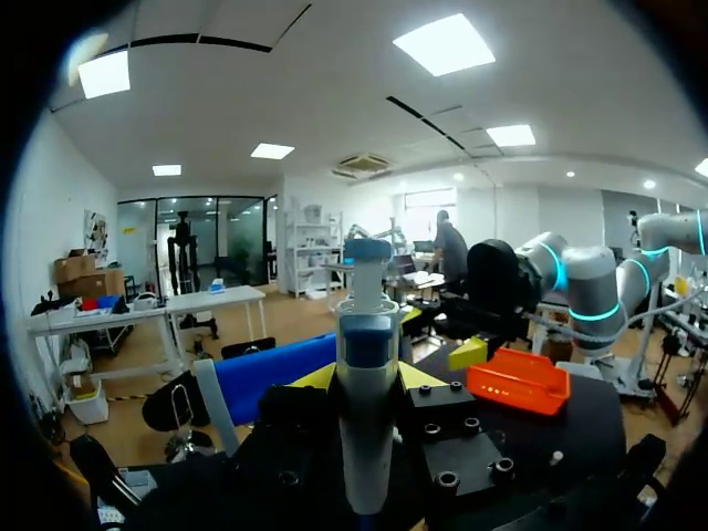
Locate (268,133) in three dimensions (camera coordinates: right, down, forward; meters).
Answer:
(-1.286, -1.909, 2.505)

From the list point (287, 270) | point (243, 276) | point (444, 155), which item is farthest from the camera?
point (243, 276)

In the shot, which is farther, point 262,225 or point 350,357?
point 262,225

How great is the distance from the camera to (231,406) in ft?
0.589

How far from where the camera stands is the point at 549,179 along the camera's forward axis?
10.646ft

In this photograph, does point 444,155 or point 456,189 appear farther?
point 456,189

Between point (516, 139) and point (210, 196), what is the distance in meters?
6.114

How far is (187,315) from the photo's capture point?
234.7 centimetres

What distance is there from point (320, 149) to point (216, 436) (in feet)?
12.532

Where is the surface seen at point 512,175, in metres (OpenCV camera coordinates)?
(2.831, -1.952, 3.559)

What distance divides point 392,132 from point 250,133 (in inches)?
74.59

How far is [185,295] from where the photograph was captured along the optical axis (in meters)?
1.529

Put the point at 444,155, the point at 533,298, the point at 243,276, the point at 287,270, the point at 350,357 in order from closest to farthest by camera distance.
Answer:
the point at 350,357 < the point at 533,298 < the point at 444,155 < the point at 287,270 < the point at 243,276

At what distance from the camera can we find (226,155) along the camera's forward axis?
2.954 metres

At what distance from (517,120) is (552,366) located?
2.768 m

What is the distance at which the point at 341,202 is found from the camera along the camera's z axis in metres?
5.300

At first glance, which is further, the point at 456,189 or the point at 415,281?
the point at 456,189

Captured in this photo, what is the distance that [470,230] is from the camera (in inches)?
197.70

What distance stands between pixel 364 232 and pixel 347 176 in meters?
2.268

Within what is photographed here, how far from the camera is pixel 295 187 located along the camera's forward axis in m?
4.561

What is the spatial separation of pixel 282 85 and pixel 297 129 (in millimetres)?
1015

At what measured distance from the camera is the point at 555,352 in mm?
1619

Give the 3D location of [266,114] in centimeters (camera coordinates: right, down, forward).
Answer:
(-112.5, -184.6, 202.3)
